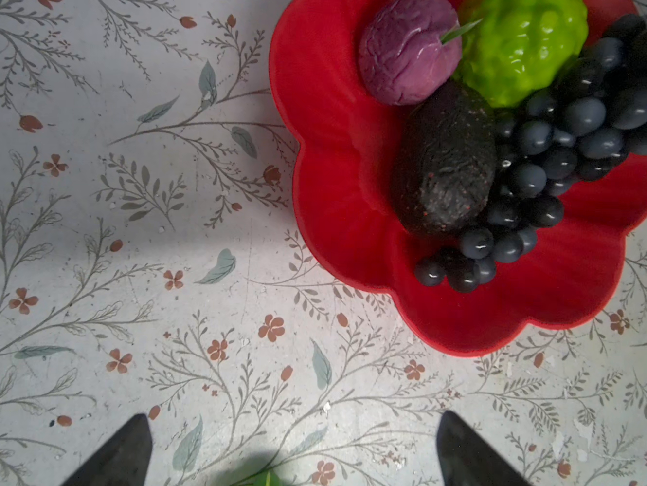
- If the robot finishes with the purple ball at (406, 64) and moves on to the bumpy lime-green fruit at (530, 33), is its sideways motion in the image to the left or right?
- right
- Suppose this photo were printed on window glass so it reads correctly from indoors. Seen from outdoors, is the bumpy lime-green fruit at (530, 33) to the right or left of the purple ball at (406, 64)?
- left
